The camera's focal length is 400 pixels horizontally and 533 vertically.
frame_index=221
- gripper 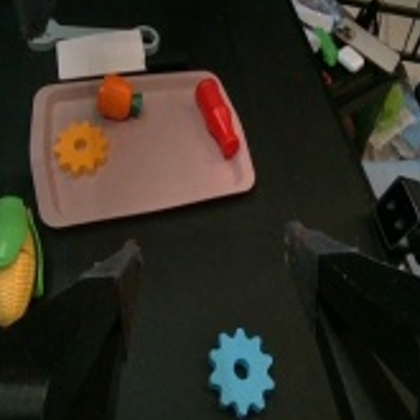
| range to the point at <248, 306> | 36.7 centimetres |
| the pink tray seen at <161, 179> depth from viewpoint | 42.2 centimetres |
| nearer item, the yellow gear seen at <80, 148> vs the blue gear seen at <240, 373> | the blue gear |
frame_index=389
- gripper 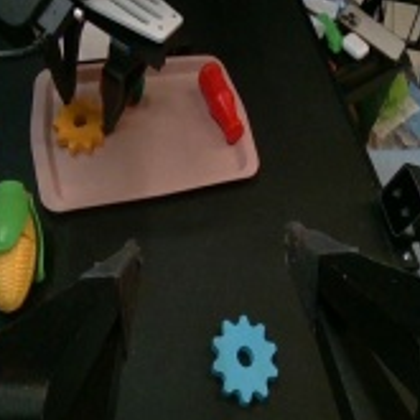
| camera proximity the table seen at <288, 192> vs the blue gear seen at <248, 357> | the blue gear |
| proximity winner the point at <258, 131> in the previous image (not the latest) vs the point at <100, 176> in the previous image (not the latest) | the point at <100, 176> in the previous image (not the latest) |
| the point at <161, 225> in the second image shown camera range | 38.2 centimetres |
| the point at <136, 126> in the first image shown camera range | 45.4 centimetres |
